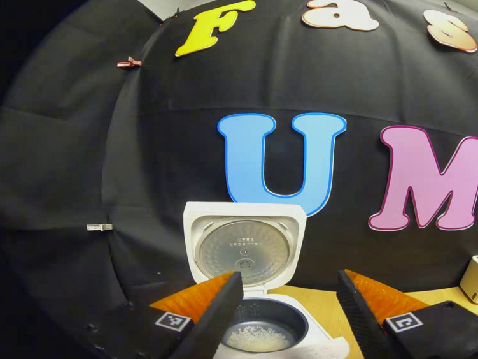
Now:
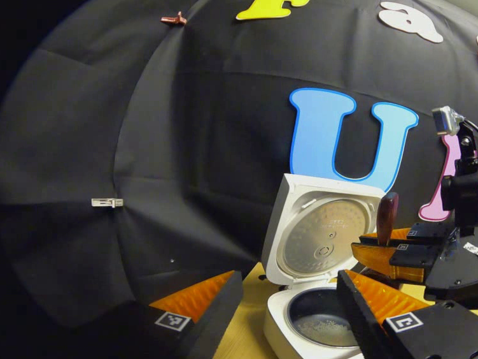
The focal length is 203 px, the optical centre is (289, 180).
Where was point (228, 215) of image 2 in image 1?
hidden
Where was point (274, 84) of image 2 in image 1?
[205, 116]
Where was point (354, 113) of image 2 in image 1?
[276, 131]
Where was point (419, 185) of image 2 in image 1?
[364, 193]
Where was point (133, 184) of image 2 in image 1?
[118, 212]
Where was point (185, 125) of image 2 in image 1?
[150, 160]
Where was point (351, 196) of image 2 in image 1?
[249, 217]
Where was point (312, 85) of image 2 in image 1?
[235, 111]
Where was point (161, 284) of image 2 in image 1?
[154, 290]
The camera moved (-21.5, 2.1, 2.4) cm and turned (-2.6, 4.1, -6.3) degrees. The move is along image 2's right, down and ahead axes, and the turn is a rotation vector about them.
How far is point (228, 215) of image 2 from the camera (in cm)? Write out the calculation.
Match in image 1: hidden, so can't triangulate
Estimated depth: about 60.9 cm
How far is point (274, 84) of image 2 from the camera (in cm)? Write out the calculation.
Match in image 1: (205, 116)
Lens distortion: too large to triangulate
Estimated depth: about 47.6 cm
